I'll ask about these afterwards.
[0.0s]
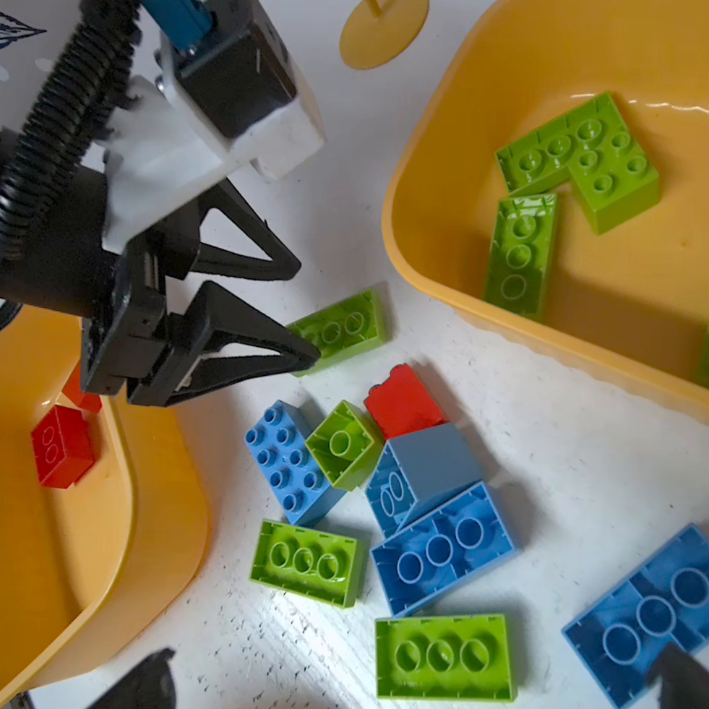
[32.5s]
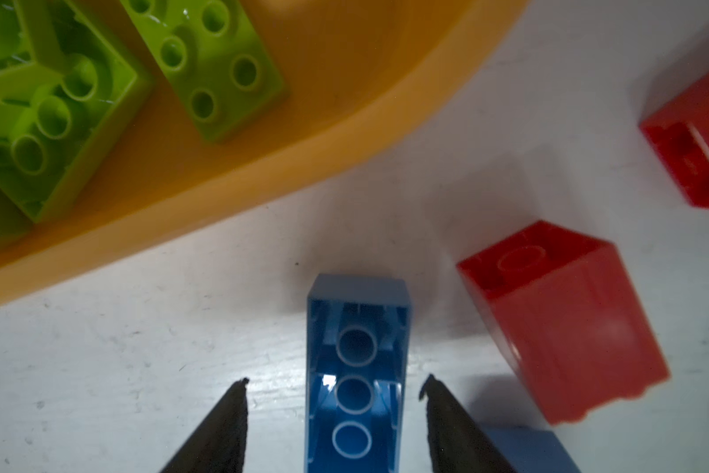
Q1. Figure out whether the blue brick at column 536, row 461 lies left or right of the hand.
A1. Right

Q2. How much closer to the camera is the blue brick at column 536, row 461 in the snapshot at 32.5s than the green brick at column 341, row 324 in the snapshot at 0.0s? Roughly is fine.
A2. 195 millimetres

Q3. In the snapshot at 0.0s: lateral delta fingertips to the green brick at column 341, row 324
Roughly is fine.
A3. 42 millimetres to the left

